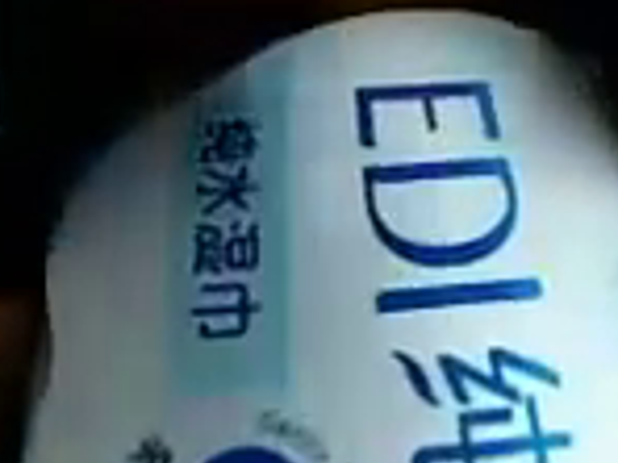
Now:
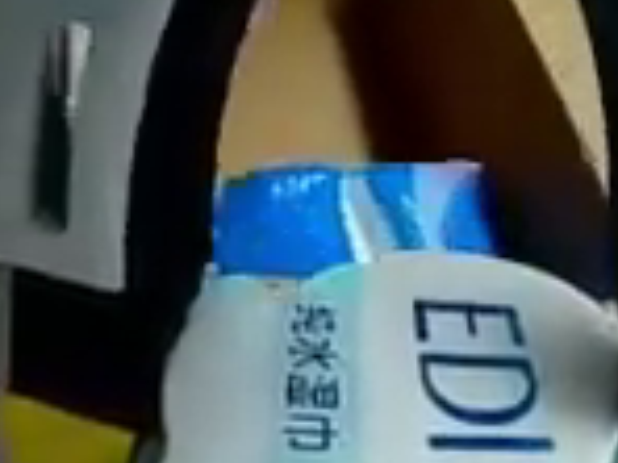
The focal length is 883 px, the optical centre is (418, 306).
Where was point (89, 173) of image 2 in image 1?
moved
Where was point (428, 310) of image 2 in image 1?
moved
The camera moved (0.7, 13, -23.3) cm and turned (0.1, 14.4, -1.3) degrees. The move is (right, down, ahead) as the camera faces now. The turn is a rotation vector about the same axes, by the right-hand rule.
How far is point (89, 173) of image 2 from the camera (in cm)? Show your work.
Match in image 1: it moved, so can't triangulate
Depth by eye ≈ 10.0 cm
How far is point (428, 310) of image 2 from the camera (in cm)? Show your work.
Match in image 1: it moved, so can't triangulate
Depth by eye ≈ 12.8 cm
